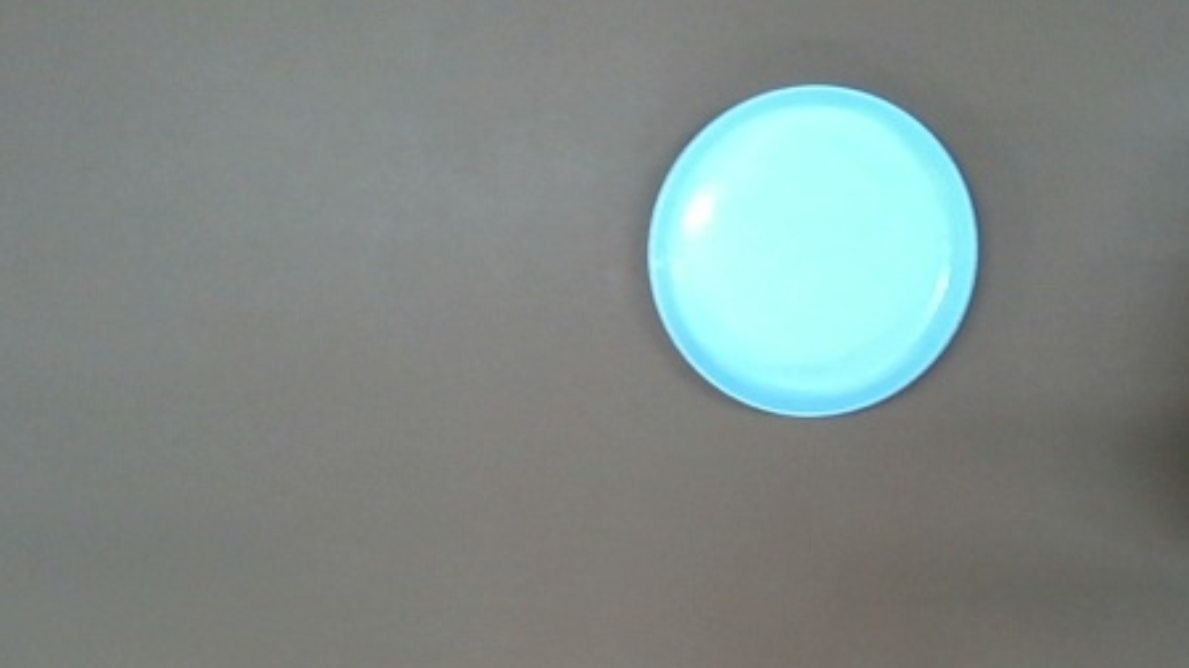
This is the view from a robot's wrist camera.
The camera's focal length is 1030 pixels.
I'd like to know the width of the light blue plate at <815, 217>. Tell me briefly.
18.5 centimeters or so.

